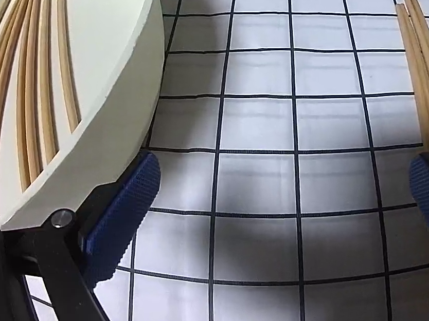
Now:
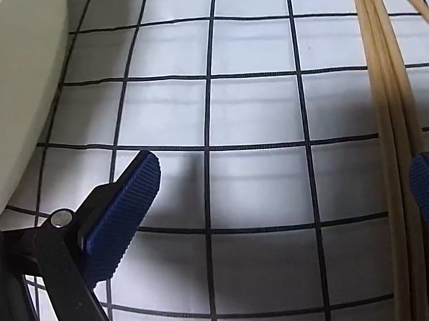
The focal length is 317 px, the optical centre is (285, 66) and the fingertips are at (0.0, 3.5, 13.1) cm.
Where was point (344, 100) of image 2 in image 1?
[398, 117]
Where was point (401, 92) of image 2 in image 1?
out of view
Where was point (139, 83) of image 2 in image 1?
[235, 99]
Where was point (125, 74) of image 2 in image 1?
[221, 92]
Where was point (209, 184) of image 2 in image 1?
[299, 179]
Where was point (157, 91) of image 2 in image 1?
[252, 107]
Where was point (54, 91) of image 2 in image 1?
[156, 102]
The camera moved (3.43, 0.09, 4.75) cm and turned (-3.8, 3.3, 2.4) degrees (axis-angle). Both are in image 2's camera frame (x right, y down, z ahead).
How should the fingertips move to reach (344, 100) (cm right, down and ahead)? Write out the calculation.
Same point in image 1: (398, 117)
Lens distortion: too large to triangulate
Depth by eye ≈ 16.0 cm
Right of the camera = (x - centre x) · depth / focal length = (344 - 285) · 16.0 / 317 = 3.0 cm
Down from the camera = (y - centre y) · depth / focal length = (100 - 66) · 16.0 / 317 = 1.7 cm
Offset = (right, down, depth) - fingertips = (3.0, 1.7, 16.0) - (0.0, 3.5, 13.1) = (3.0, -1.8, 2.9) cm
Would closing now pinch that exact spot? no
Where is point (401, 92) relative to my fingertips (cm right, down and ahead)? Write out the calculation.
Same point in image 1: out of view, so can't triangulate
Depth by eye ≈ 16.0 cm
Right of the camera ≈ 6.2 cm
Down from the camera ≈ 1.4 cm
Offset = (right, down, depth) - fingertips = (6.2, 1.4, 16.0) - (0.0, 3.5, 13.1) = (6.2, -2.1, 2.9) cm
Would closing now pinch that exact spot? no
